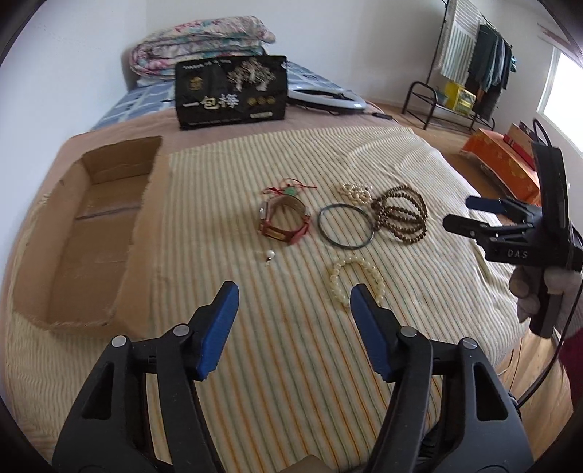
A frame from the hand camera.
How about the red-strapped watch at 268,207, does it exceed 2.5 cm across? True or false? True
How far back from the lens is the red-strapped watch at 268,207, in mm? Around 251 mm
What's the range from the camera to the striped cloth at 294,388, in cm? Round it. Around 15 cm
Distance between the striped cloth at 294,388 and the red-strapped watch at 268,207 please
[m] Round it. Around 0.19 m
